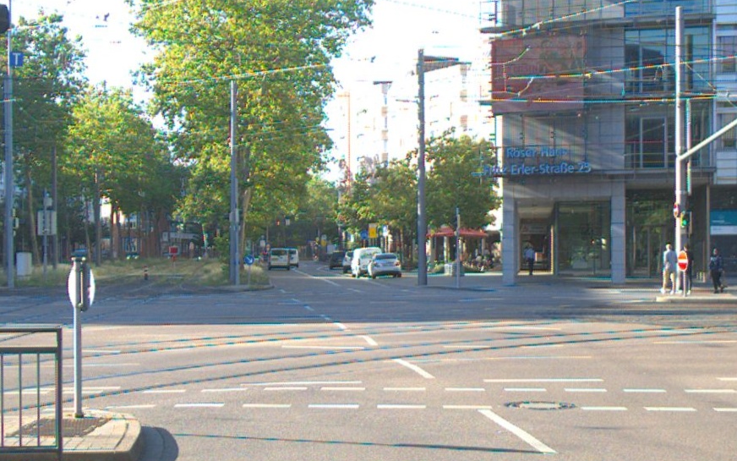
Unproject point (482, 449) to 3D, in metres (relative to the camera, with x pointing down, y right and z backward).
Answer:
(1.67, 0.91, -10.94)

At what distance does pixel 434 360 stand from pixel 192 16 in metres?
51.2

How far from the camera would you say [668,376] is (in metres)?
17.2

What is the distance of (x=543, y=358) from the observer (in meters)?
20.0

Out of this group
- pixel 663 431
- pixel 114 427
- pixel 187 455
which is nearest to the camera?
pixel 187 455

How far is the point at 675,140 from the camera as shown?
6095 centimetres

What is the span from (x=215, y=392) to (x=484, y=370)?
13.9ft

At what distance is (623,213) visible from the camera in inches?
2474

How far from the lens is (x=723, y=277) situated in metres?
52.4

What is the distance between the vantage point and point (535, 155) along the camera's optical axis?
207 ft

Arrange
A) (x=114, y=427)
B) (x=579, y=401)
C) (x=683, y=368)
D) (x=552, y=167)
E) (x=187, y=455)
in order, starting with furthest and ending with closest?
(x=552, y=167) → (x=683, y=368) → (x=579, y=401) → (x=114, y=427) → (x=187, y=455)

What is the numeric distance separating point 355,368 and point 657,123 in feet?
152

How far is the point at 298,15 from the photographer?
2609 inches

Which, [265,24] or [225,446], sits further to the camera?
[265,24]

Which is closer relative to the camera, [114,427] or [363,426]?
[114,427]

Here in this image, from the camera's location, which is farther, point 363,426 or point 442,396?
point 442,396

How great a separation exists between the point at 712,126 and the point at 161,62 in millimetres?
31042

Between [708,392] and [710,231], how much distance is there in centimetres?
4883

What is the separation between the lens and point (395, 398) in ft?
48.5

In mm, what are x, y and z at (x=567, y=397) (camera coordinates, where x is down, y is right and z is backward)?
(1756, 2199, -15023)

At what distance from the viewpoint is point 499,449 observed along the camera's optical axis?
1097 cm

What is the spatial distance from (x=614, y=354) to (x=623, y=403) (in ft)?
20.1

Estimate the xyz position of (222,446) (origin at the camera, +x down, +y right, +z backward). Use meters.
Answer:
(1.67, -1.18, -11.06)
